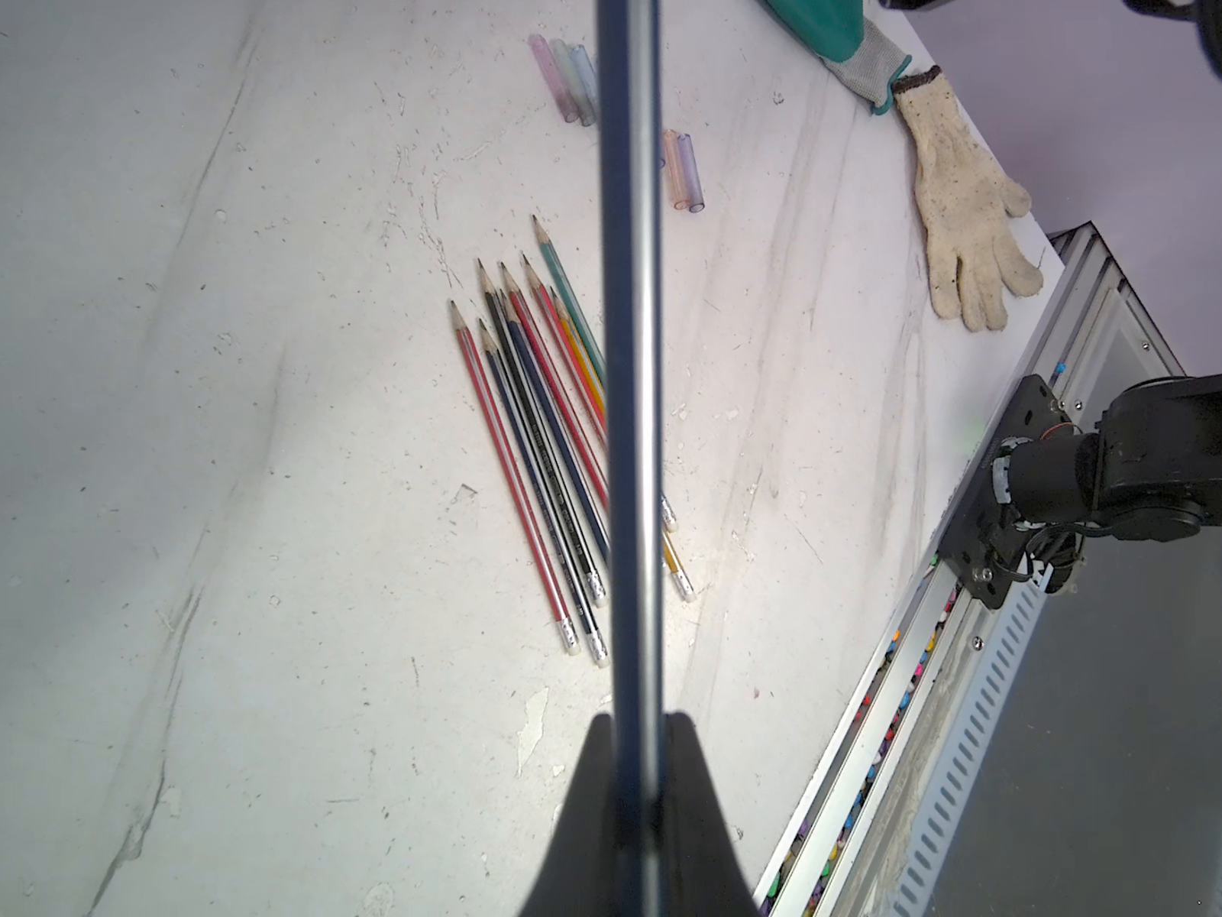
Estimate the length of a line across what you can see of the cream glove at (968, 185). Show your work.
Physical size ≈ 20.4 cm
Edges: (950, 87), (996, 329)
Size in the image = √((996 − 950)² + (329 − 87)²) = 246 px
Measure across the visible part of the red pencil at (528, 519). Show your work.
Physical size ≈ 18.7 cm
Edges: (452, 300), (575, 654)
Size in the image = √((575 − 452)² + (654 − 300)²) = 375 px
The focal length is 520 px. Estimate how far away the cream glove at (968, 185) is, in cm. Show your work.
Distance from the camera = focal length × physical size / size in the image = 520 × 20.4 / 246 = 43.1 cm
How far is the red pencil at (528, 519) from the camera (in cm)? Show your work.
Distance from the camera = focal length × physical size / size in the image = 520 × 18.7 / 375 = 25.9 cm
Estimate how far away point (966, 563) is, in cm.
40.0
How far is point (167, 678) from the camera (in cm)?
21.0
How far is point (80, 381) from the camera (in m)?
0.210
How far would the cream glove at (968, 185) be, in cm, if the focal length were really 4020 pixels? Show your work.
Distance from the camera = focal length × physical size / size in the image = 4020 × 20.4 / 246 = 333.4 cm
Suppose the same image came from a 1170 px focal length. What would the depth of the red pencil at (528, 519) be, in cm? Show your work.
Distance from the camera = focal length × physical size / size in the image = 1170 × 18.7 / 375 = 58.3 cm
